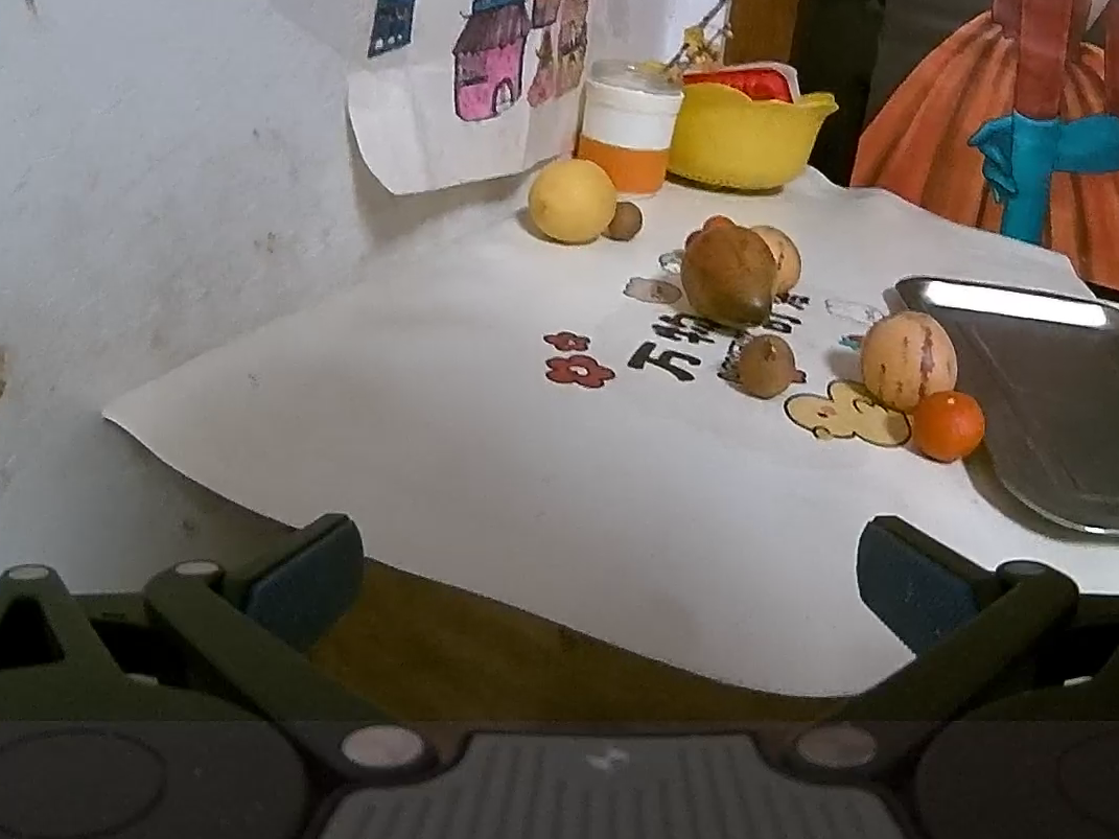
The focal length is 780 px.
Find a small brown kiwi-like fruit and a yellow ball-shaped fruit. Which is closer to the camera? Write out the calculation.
Small brown kiwi-like fruit: pixel (768, 370), depth ~ 34.5 cm
Yellow ball-shaped fruit: pixel (570, 201), depth ~ 49.8 cm
Compare the depths: 34.5 < 49.8
Closer: small brown kiwi-like fruit
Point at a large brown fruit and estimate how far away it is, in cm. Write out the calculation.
Position in the image: (727, 272)
Edge pixels: (722, 322), (734, 225)
Size in the image = sqrt((734 - 722)**2 + (322 - 225)**2) = 98 px
Actual size ~ 5.3 cm
Distance from the camera = focal length * actual size / size in the image = 780 * 5.3 / 98 = 42.2 cm
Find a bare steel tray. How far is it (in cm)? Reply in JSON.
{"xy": [1104, 432], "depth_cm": 35.9}
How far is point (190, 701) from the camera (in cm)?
6.0
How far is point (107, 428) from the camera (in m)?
0.252
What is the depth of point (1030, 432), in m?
0.351
